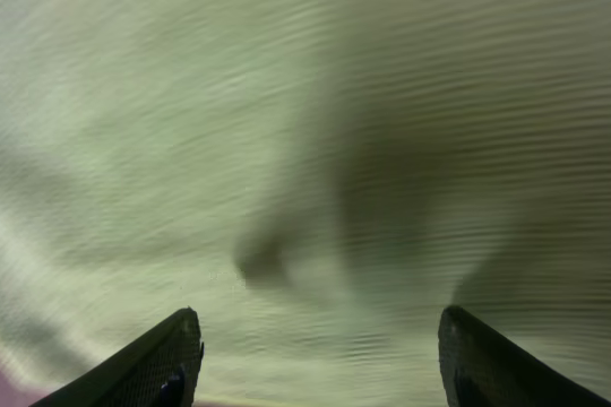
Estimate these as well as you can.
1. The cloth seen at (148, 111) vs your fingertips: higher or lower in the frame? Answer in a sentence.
The cloth seen at (148, 111) is higher in the frame.
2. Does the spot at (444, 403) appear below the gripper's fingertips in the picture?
Yes.
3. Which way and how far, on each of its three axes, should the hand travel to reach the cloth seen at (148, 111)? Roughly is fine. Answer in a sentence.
To land the fingertips on the cloth seen at (148, 111), translate the gripper 44 mm to the left, 52 mm up and 27 mm forward.
